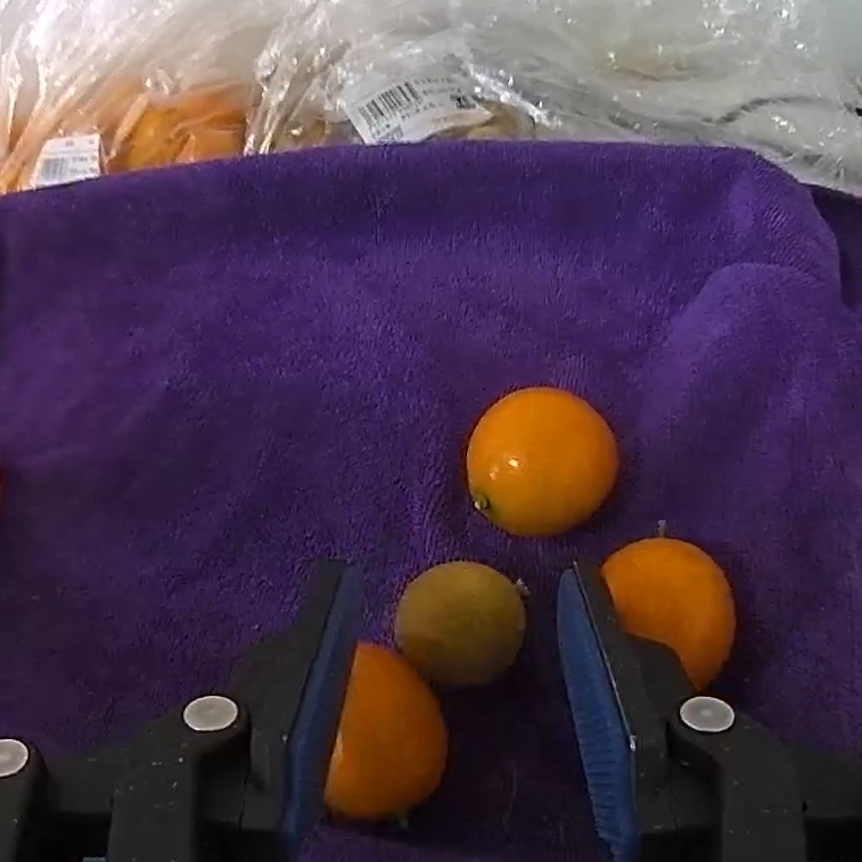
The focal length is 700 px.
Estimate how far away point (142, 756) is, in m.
0.065
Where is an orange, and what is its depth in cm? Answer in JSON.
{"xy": [383, 733], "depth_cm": 11.3}
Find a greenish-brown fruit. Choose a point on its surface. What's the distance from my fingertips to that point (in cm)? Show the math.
Where the fingertips would meet: at (464, 596), depth ≈ 12.9 cm
Greenish-brown fruit: at (459, 622), depth ≈ 12.8 cm
Forward = object depth − fingertip depth = 12.8 − 12.9 = -0.1 cm
Right of the fingertips ≈ -0.1 cm
Down from the fingertips ≈ 0.5 cm
Straight-line distance = √(forward² + right² + down²) = √((-0.1)² + (-0.1)² + 0.5²) = 0.5 cm
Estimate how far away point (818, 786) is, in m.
0.065
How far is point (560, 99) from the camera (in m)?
0.243
